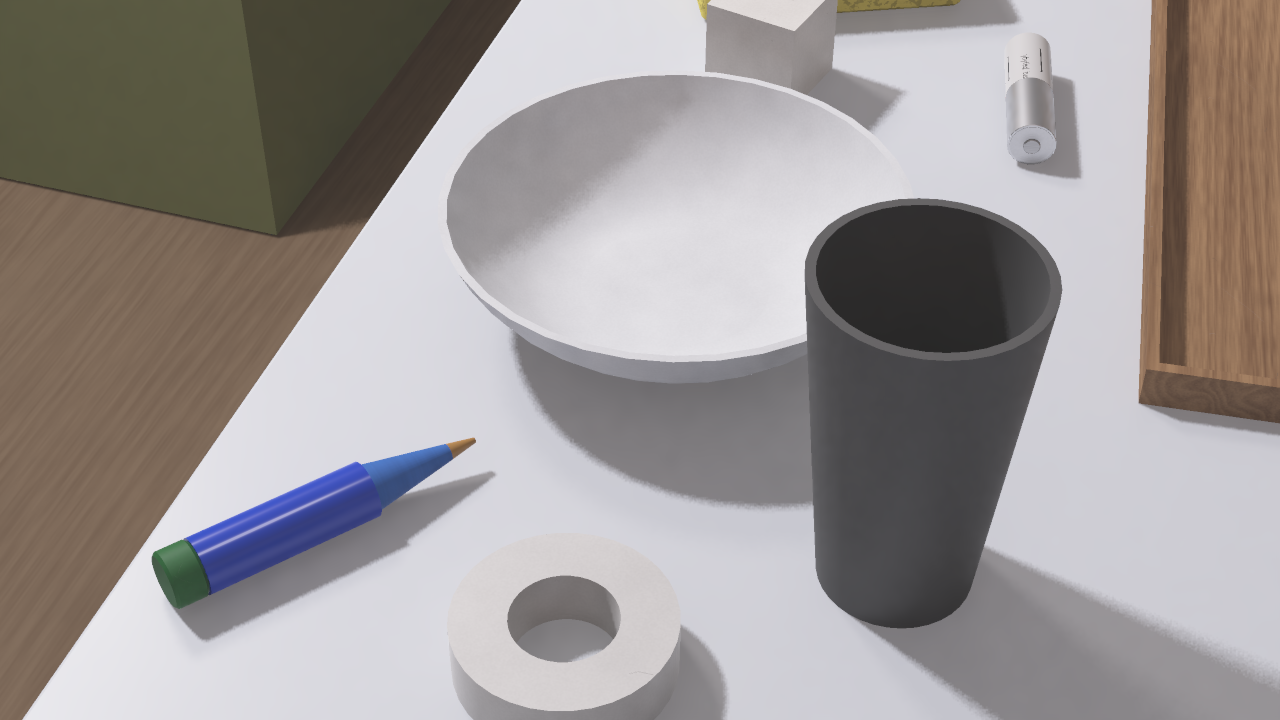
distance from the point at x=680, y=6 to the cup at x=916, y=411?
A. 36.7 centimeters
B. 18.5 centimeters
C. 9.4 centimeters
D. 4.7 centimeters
A. 36.7 centimeters
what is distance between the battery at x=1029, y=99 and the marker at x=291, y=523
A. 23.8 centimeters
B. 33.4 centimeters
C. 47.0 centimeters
B. 33.4 centimeters
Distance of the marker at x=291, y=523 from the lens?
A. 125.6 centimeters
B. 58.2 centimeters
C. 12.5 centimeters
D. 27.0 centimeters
B. 58.2 centimeters
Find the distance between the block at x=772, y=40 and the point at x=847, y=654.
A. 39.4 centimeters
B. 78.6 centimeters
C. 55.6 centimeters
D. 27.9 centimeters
D. 27.9 centimeters
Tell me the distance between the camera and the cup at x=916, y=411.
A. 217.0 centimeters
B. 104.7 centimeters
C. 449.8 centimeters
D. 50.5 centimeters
D. 50.5 centimeters
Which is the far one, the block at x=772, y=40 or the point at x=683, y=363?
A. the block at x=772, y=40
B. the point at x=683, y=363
A. the block at x=772, y=40
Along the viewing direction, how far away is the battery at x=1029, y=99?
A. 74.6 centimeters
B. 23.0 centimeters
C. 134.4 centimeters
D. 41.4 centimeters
A. 74.6 centimeters
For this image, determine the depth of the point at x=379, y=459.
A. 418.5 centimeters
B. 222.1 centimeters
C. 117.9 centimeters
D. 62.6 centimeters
D. 62.6 centimeters
